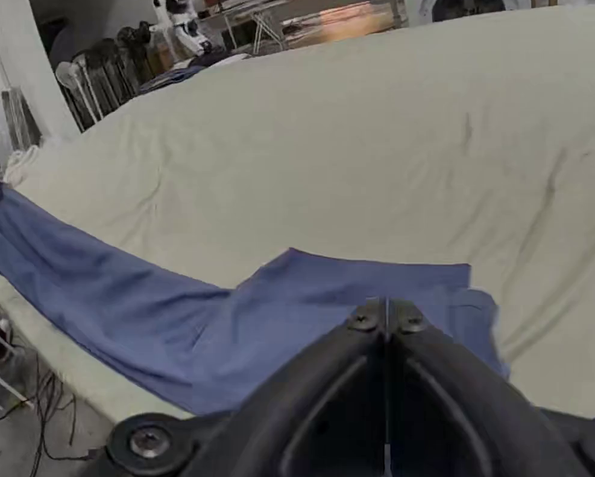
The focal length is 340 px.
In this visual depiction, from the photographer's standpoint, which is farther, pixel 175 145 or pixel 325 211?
pixel 175 145

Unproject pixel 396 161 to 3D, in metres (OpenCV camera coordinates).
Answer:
(0.115, -0.089, 0.381)

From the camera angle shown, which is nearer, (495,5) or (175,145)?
(175,145)

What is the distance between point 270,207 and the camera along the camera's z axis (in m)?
0.410

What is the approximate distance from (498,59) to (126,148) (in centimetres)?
87.9

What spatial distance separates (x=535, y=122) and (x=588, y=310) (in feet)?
0.865

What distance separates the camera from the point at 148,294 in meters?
0.359

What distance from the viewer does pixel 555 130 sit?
0.302m

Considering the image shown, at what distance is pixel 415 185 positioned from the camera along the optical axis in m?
0.338

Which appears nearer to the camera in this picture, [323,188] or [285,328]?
[285,328]

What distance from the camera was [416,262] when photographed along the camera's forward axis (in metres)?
0.272

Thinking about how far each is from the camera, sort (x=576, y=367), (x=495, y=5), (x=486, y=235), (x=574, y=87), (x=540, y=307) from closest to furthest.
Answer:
(x=576, y=367) < (x=540, y=307) < (x=486, y=235) < (x=574, y=87) < (x=495, y=5)

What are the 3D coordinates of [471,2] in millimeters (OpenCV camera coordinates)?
(740, -1034, 1118)

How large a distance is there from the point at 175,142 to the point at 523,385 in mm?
727

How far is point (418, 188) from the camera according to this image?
333mm

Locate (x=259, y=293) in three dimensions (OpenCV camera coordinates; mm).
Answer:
(-35, 49, 309)

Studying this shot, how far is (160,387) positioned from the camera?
10.85 inches

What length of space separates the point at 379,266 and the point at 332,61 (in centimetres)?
70.8

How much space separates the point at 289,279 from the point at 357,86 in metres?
0.453

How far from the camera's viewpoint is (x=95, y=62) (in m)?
4.042

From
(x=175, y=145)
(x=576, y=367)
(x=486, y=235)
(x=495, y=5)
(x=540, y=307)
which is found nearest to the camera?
(x=576, y=367)

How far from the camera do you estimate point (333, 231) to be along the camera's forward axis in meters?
0.340

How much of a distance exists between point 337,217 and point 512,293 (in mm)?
188
